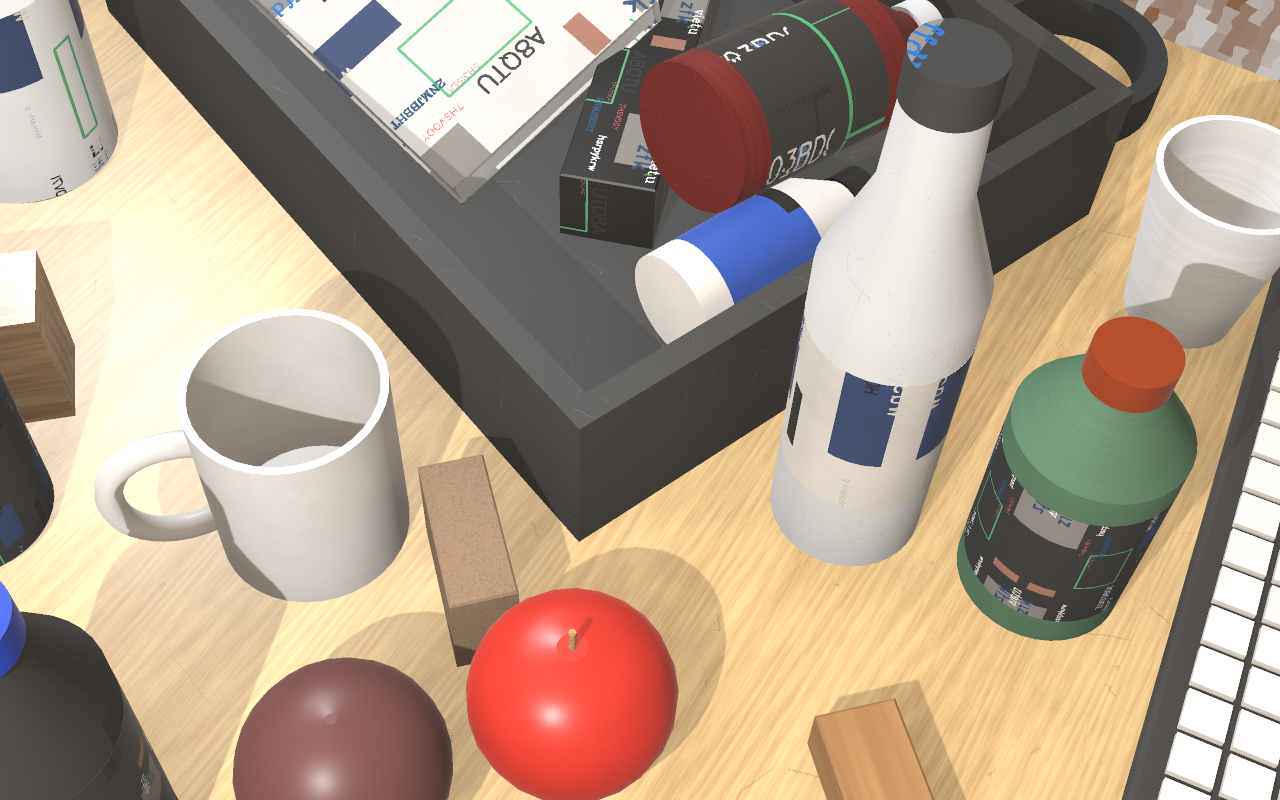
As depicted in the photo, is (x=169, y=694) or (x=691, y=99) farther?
(x=691, y=99)

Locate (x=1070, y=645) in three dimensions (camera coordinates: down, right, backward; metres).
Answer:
(0.093, 0.163, -0.583)

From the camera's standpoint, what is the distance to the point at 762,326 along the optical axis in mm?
583

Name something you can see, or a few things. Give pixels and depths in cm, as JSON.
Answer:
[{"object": "bottle", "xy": [894, 311], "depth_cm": 48.6}]

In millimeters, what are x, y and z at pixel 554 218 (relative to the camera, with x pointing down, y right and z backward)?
(-83, -39, -705)

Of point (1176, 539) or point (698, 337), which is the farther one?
point (1176, 539)

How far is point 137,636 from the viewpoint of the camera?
1.877ft

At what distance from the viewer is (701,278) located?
2.042 ft

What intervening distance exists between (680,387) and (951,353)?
4.41 inches

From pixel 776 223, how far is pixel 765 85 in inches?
2.28

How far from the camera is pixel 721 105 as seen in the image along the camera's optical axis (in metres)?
0.61

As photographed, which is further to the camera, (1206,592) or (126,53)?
(126,53)

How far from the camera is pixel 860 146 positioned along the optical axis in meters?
0.74

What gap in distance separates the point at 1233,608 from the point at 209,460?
1.239 ft

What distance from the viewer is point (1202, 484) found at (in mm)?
631

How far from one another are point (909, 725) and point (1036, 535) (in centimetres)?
8.5

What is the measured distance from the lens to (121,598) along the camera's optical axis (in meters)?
0.58

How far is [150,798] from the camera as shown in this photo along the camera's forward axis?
1.578 ft
